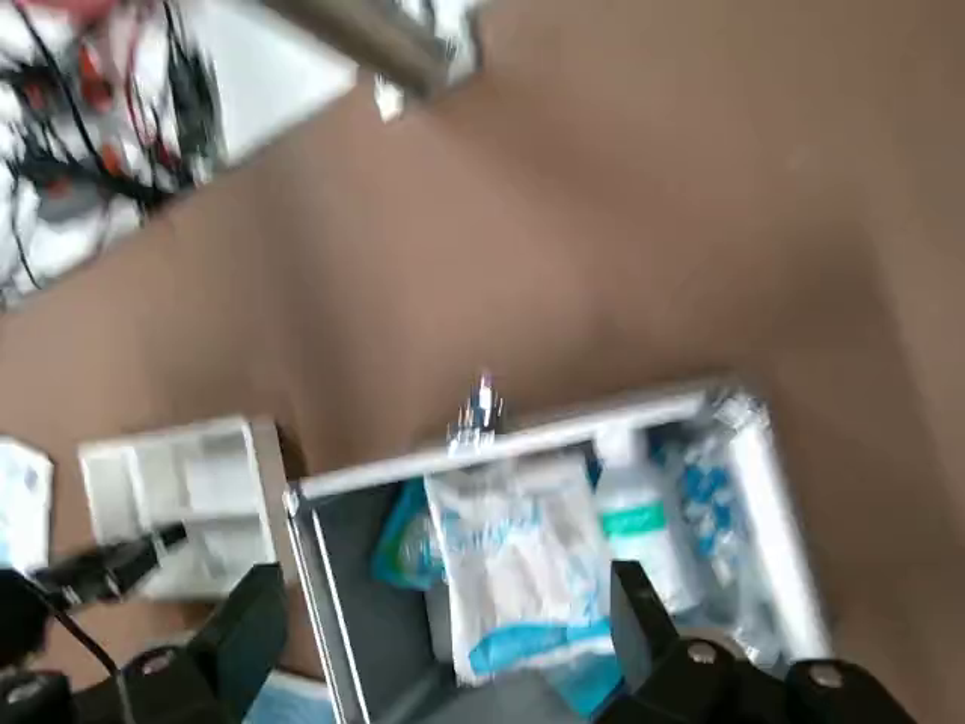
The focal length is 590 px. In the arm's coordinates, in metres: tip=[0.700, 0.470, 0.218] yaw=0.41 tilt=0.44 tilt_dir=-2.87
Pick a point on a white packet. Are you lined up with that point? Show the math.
White packet: pixel (517, 528)
Where the gripper would land: (609, 447)
Gap right in the image: about -0.042 m
Gap up in the image: about -0.042 m
Image right, in the arm's axes = (cos(yaw), sin(yaw)) = (cos(0.41), sin(0.41)) = (0.917, 0.399)
Image up, in the arm's axes = (-sin(yaw), cos(yaw)) = (-0.399, 0.917)
Move = gap right * image right + gap up * image up = -0.042 * (0.917, 0.399) + (-0.042) * (-0.399, 0.917) = (-0.022, -0.055) m
Goal = tip + move = (0.700, 0.470) + (-0.022, -0.055) = (0.678, 0.415) m
Length of the move = sqrt((-0.022)^2 + (-0.055)^2) = 0.059 m
Lined up (within 0.02 m)? 0.059 >= 0.02, so no
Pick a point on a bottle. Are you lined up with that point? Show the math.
Bottle: pixel (638, 512)
Where the gripper would land: (609, 447)
Gap right in the image: about 0.018 m
Gap up in the image: about -0.030 m
Image right, in the arm's axes = (cos(yaw), sin(yaw)) = (cos(0.41), sin(0.41)) = (0.917, 0.399)
Image up, in the arm's axes = (-sin(yaw), cos(yaw)) = (-0.399, 0.917)
Move = gap right * image right + gap up * image up = 0.018 * (0.917, 0.399) + (-0.030) * (-0.399, 0.917) = (0.028, -0.020) m
Goal = tip + move = (0.700, 0.470) + (0.028, -0.020) = (0.728, 0.450) m
Length of the move = sqrt(0.028^2 + (-0.020)^2) = 0.034 m
Lined up (within 0.02 m)? 0.034 >= 0.02, so no
